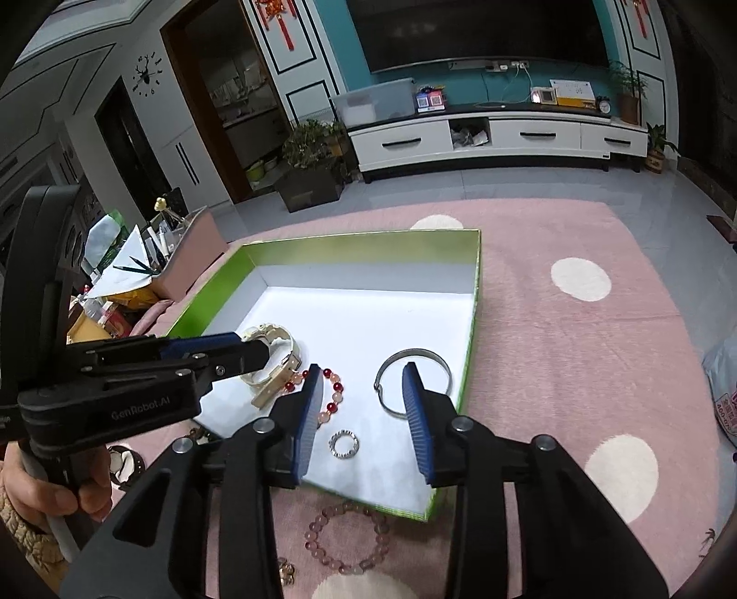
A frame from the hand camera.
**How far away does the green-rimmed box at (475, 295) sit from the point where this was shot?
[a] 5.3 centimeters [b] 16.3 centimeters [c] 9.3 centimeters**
b

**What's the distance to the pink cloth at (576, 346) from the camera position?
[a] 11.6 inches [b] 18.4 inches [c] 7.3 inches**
c

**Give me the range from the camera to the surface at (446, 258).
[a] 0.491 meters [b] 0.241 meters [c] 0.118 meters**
b

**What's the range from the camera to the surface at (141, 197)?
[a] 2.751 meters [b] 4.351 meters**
a

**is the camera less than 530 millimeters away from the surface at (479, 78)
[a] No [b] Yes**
a

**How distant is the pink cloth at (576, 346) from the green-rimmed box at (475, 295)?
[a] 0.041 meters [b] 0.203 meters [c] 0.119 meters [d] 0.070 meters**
c

